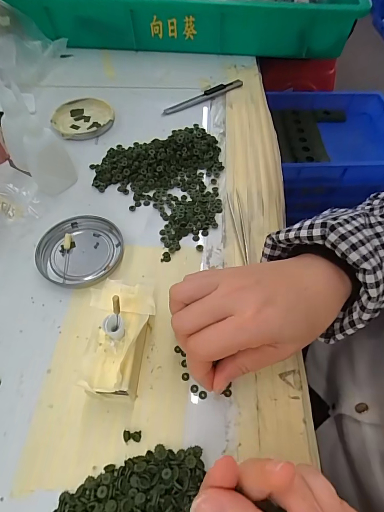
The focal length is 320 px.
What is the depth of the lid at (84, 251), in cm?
31.0
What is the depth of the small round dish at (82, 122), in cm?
42.9
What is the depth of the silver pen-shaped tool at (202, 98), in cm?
45.6
